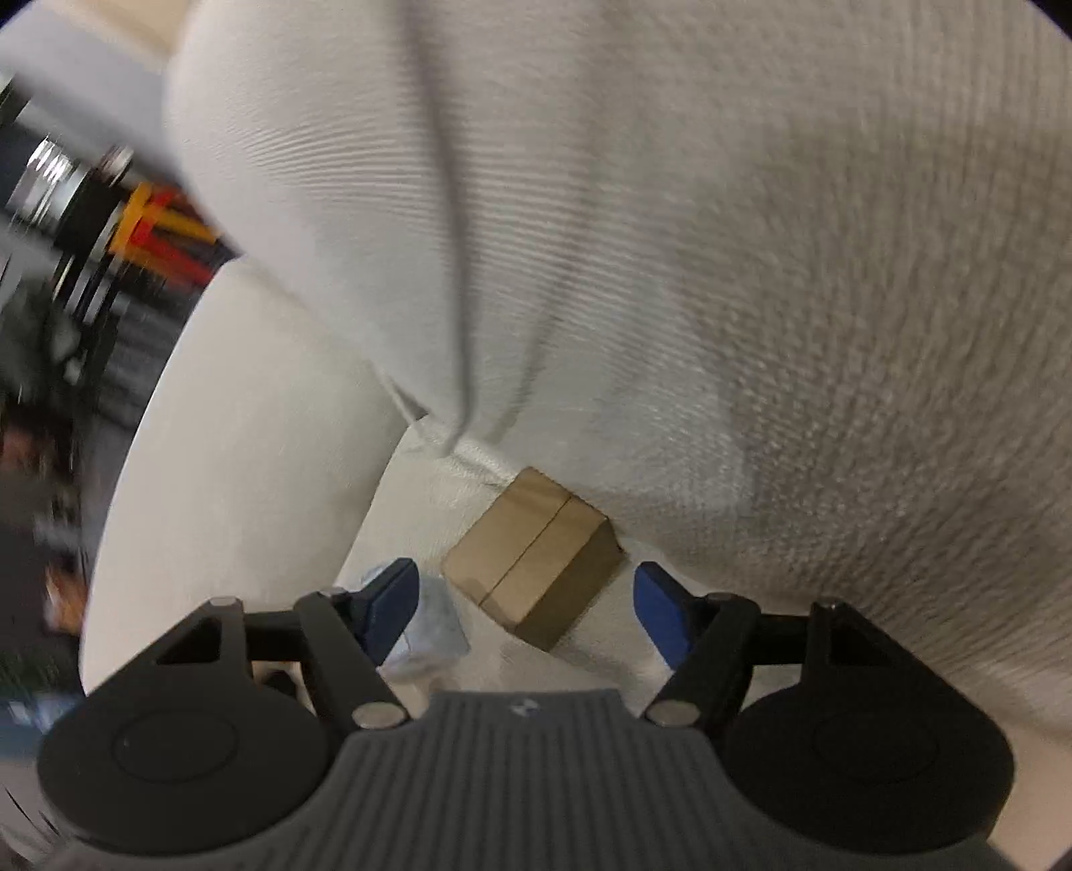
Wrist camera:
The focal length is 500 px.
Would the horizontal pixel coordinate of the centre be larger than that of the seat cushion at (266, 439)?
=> yes
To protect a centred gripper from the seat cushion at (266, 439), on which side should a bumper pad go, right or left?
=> left
